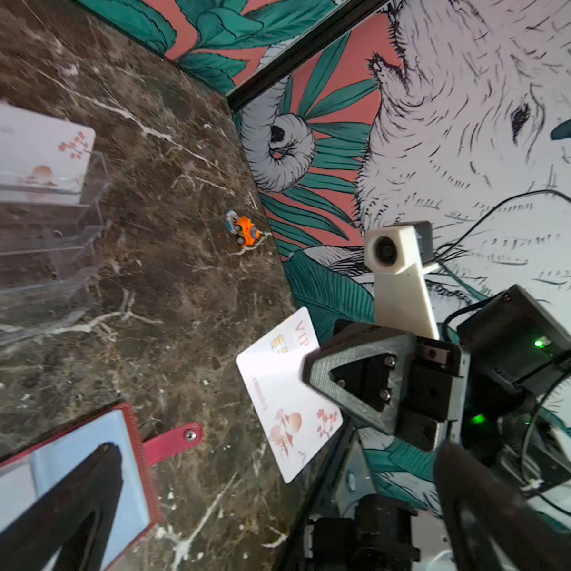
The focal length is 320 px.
(1) From the wrist cam's point of view, where is the card @ (x=15, y=147) relative to the gripper's aim, horizontally and vertically? I need it in cm. Positive means left and up.
Solution: [+15.8, +6.6]
(2) Let me know the depth of the card @ (x=15, y=147). I need it in cm.
Solution: 19.4
